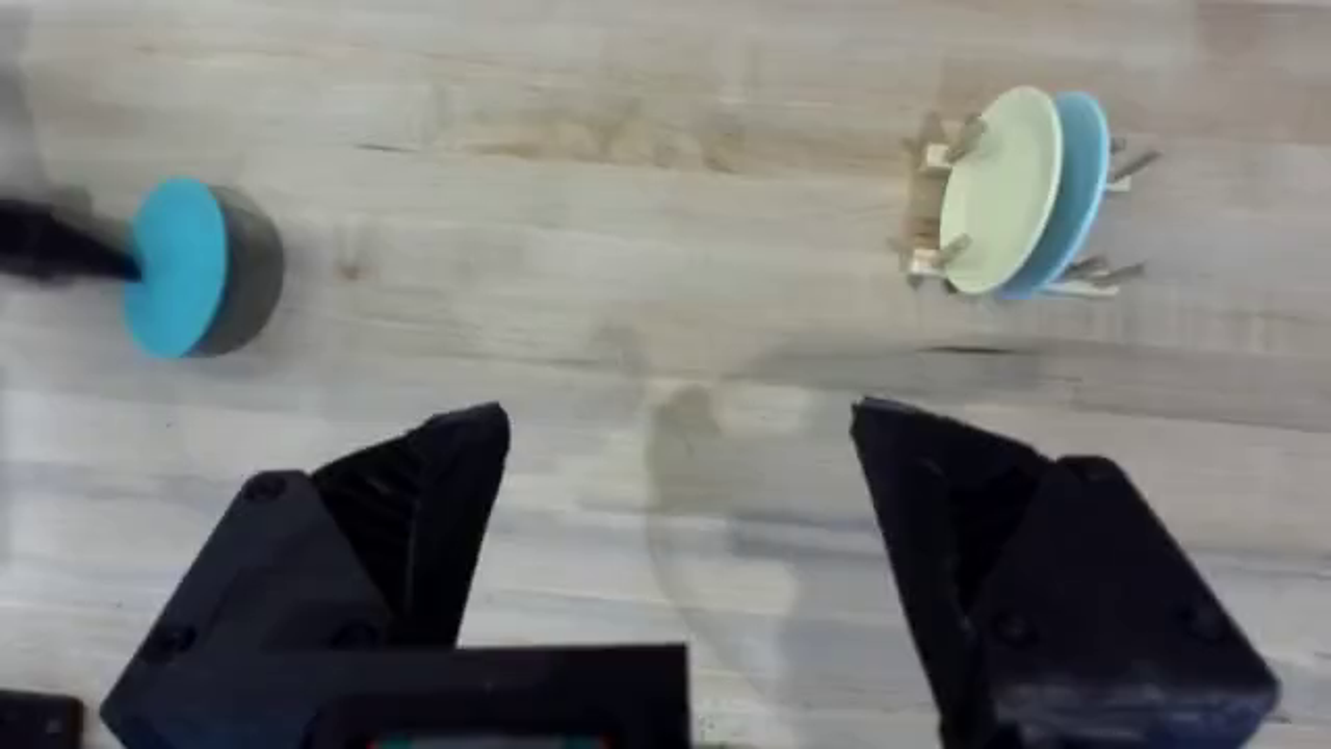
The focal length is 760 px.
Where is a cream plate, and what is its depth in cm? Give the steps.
Location: (1001, 194)
Edges: (968, 291), (1035, 90)
Span in the image = √((1035 - 968)² + (291 - 90)²) = 212 px
True span ≈ 11.1 cm
Depth = focal length × true span / span in the image = 760 × 11.1 / 212 = 39.8 cm
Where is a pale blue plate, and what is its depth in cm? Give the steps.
Location: (1084, 121)
Edges: (1035, 294), (1093, 98)
Span in the image = √((1093 - 1035)² + (294 - 98)²) = 204 px
True span ≈ 10.2 cm
Depth = focal length × true span / span in the image = 760 × 10.2 / 204 = 38.0 cm
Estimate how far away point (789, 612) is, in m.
0.486
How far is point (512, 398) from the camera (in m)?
0.496
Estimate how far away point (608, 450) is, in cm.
49.3
